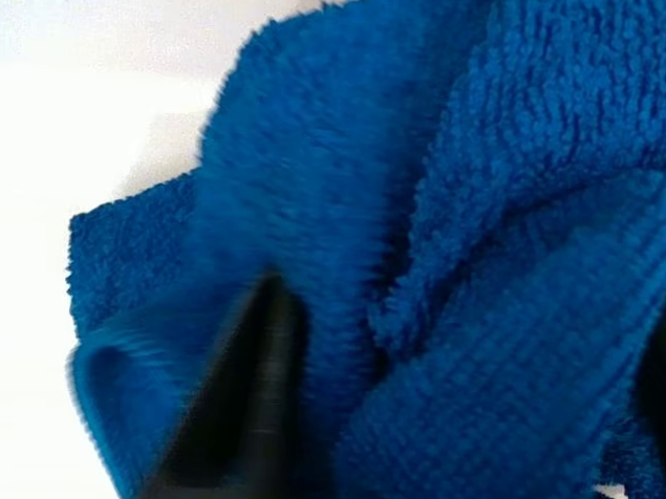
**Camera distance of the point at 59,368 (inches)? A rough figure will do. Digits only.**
6

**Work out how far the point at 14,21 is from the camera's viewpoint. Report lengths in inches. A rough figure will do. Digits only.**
7

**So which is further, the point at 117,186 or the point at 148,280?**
point at 117,186

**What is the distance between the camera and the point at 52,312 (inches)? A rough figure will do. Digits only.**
6

